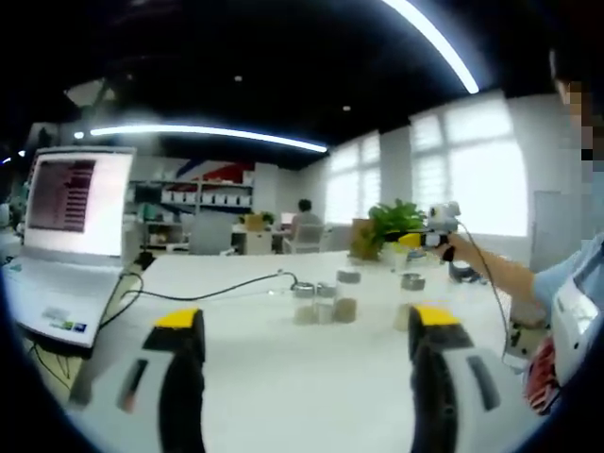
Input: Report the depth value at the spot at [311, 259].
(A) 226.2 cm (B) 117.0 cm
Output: B
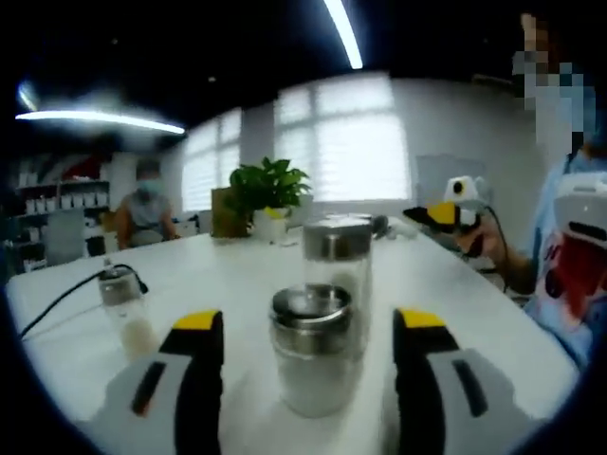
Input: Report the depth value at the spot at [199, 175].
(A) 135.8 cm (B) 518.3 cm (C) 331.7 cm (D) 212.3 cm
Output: C
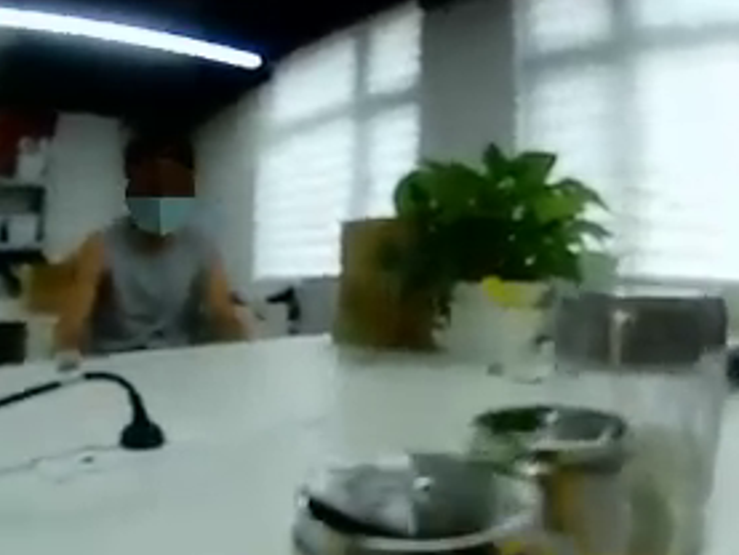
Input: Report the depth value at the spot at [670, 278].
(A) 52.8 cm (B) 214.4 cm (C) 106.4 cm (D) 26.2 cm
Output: B
